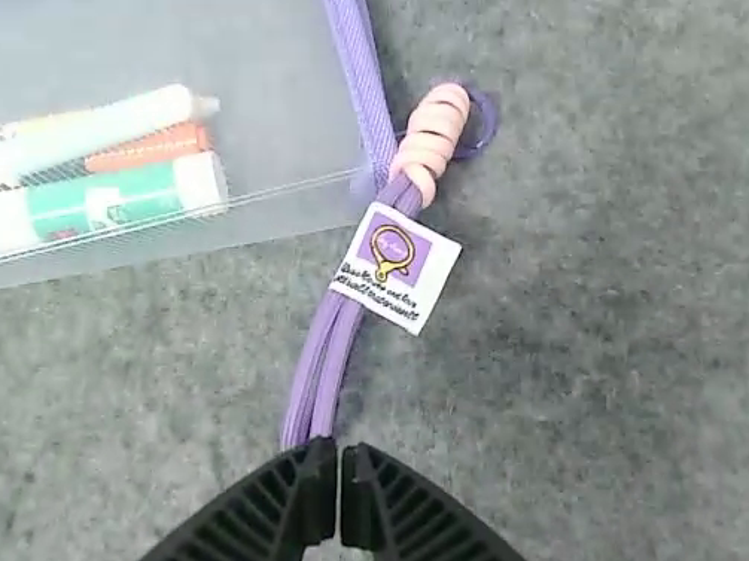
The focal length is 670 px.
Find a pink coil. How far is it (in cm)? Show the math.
Location: (434, 128)
Endpoints: (406, 131), (455, 150)
Apparent span = sqrt((455 - 406)^2 + (150 - 131)^2) = 53 px
True span ≈ 1.7 cm
Depth = focal length * true span / apparent span = 670 * 1.7 / 53 = 21.5 cm
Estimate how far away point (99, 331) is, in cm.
23.4
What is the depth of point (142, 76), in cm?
25.3
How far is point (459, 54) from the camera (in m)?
0.249
